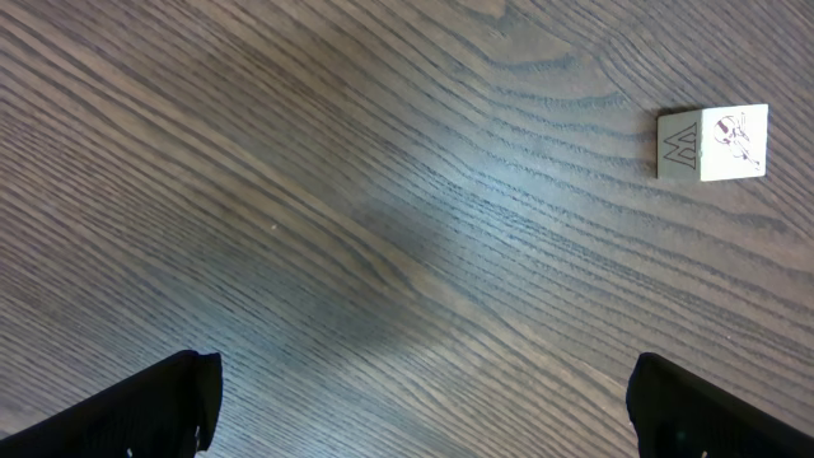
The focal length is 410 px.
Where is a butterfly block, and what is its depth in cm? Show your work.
Location: (714, 138)
Edges: (710, 108), (715, 180)
Apparent size = √((715 − 710)² + (180 − 108)²) = 72 px
Real size ≈ 3.1 cm
Distance from the camera = focal length × real size ÷ apparent size = 410 × 3.1 ÷ 72 = 17.7 cm
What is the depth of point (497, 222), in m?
0.204
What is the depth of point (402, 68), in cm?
19.0
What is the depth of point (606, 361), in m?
0.219
